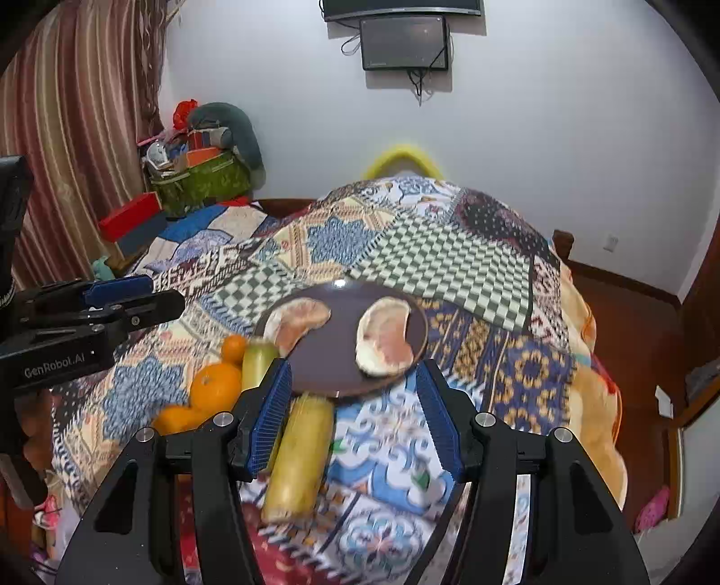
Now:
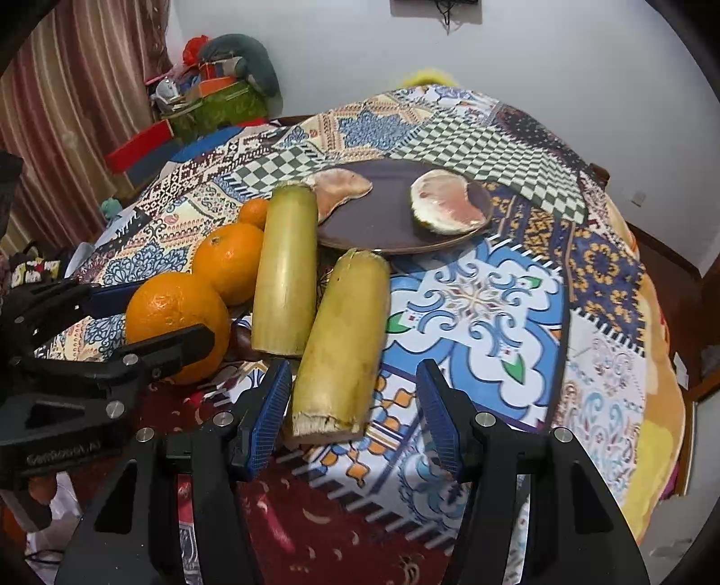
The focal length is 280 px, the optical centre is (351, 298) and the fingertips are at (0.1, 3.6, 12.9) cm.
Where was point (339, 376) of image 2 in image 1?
[294, 488]
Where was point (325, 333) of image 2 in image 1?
[285, 460]
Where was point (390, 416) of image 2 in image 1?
[330, 509]
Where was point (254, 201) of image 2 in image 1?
[233, 335]
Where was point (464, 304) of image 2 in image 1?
[389, 431]
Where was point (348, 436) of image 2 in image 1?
[303, 521]
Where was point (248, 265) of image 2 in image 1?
[232, 401]
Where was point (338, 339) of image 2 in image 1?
[293, 466]
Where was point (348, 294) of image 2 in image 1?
[300, 435]
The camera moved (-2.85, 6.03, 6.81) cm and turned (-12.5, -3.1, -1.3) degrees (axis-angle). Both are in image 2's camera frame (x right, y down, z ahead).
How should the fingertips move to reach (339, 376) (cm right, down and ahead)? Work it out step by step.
Same point in image 1: (294, 488)
Lens distortion: too large to triangulate
Depth ≈ 11.7 cm
Right of the camera = (x - centre x) × depth / focal length = (339 - 351) × 11.7 / 280 = -0.5 cm
Down from the camera = (y - centre y) × depth / focal length = (376 - 298) × 11.7 / 280 = 3.3 cm
Offset = (right, down, depth) - fingertips = (-0.5, 3.3, 11.7) - (0.1, 3.6, 12.9) = (-0.6, -0.3, -1.2) cm
Would the fingertips close on that exact spot? yes
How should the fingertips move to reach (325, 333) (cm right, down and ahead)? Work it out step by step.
Same point in image 1: (285, 460)
Lens distortion: too large to triangulate
Depth ≈ 13.1 cm
Right of the camera = (x - centre x) × depth / focal length = (325 - 351) × 13.1 / 280 = -1.2 cm
Down from the camera = (y - centre y) × depth / focal length = (333 - 298) × 13.1 / 280 = 1.6 cm
Offset = (right, down, depth) - fingertips = (-1.2, 1.6, 13.1) - (0.1, 3.6, 12.9) = (-1.3, -2.0, 0.2) cm
Would the fingertips close on that exact spot? no
